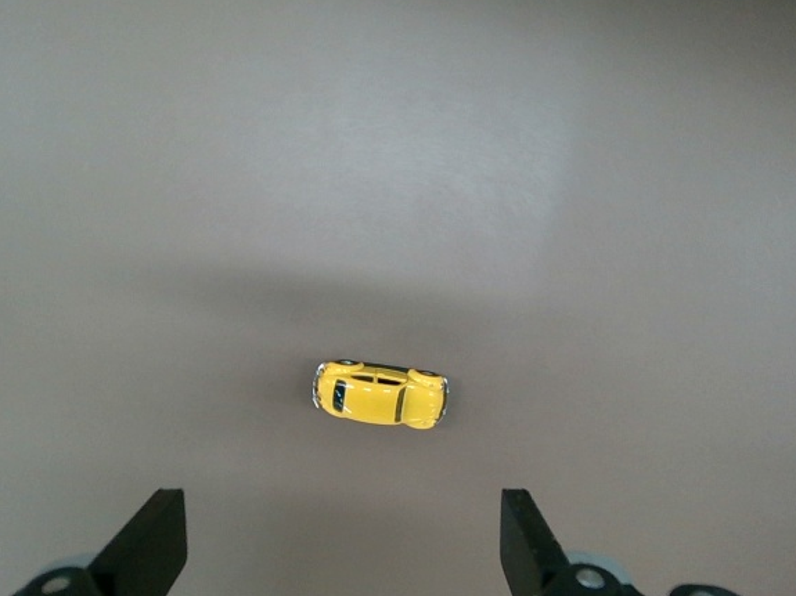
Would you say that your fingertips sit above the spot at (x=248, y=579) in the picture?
Yes.

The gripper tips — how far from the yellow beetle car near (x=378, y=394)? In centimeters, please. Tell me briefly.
I'd put it at 26.6 cm.

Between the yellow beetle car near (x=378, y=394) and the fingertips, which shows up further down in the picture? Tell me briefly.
The fingertips are further down in the picture.

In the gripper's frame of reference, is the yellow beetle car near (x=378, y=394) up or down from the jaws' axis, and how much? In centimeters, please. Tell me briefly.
You'd move 3.9 cm down.

